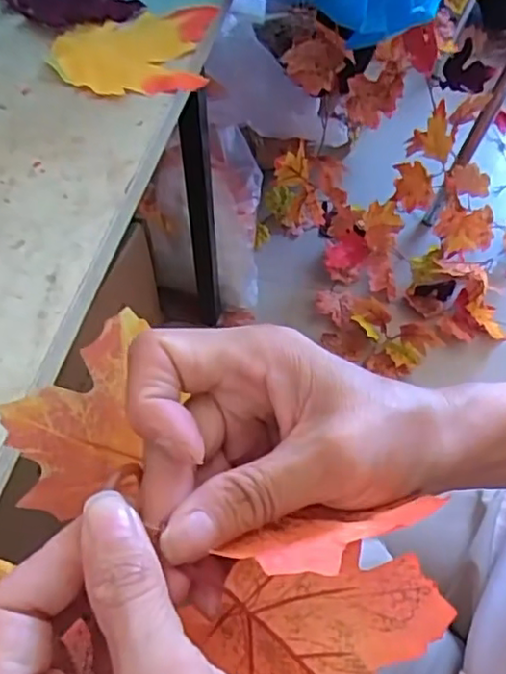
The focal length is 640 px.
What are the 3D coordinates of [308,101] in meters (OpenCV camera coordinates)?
(0.099, -0.413, 1.139)

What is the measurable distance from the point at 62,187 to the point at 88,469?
15.4 cm

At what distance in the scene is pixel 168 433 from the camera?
0.19m

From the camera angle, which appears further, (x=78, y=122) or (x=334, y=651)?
(x=78, y=122)

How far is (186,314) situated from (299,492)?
107.5cm

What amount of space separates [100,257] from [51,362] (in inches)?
2.24

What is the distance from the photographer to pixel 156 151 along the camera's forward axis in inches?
13.67

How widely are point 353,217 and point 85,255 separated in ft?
3.24

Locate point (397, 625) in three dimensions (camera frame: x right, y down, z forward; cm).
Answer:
(4.2, 8.5, 18.1)

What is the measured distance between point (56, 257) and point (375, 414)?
173 millimetres

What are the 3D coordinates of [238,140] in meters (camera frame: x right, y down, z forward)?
(-0.026, -0.375, 1.252)

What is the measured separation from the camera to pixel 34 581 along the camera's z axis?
0.17m

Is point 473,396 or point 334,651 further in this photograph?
point 473,396

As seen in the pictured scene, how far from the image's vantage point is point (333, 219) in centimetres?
128.6

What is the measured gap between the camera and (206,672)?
0.475 feet

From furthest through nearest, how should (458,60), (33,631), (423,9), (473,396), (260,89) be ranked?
(260,89) > (458,60) > (423,9) > (473,396) > (33,631)

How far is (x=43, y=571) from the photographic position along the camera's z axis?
176 mm

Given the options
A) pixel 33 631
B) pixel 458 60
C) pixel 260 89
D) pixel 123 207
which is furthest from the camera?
pixel 260 89

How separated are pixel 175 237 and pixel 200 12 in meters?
0.77

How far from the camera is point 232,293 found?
118.7cm

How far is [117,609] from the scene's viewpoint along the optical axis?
0.510ft

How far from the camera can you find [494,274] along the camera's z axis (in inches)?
51.14
